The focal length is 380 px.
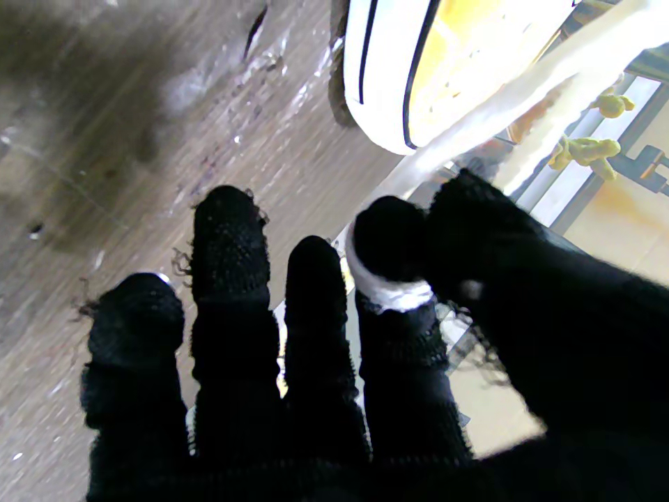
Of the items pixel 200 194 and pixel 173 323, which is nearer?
pixel 173 323

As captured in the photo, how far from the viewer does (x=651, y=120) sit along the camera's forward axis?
1.501 ft

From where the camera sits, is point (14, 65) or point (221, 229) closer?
point (14, 65)

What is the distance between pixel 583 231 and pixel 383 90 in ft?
1.289

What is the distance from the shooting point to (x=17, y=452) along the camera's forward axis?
15.7 centimetres

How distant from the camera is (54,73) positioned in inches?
2.72

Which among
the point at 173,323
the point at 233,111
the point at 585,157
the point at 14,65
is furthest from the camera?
the point at 585,157

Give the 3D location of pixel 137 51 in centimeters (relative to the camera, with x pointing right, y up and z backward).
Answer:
(-4.5, 4.6, -8.2)

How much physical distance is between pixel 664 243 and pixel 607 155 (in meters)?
0.110

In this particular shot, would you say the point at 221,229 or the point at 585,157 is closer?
the point at 221,229

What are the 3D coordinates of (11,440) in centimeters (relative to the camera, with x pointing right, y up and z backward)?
(-13.9, -8.1, -14.5)

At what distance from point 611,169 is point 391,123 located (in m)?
0.387

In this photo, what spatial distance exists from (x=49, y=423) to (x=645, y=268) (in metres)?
0.546

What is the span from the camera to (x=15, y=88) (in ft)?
0.210

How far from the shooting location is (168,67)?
9.3cm

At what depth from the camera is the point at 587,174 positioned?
1.520 feet

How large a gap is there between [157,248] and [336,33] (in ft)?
0.375

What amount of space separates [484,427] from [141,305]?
454 millimetres

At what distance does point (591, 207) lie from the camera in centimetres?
46.0

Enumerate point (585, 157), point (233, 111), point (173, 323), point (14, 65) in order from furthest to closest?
1. point (585, 157)
2. point (233, 111)
3. point (173, 323)
4. point (14, 65)

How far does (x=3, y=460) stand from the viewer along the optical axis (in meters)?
0.151

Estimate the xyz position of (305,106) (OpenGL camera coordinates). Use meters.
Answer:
(-0.014, 0.067, -0.178)

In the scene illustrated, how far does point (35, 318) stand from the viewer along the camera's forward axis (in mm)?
110
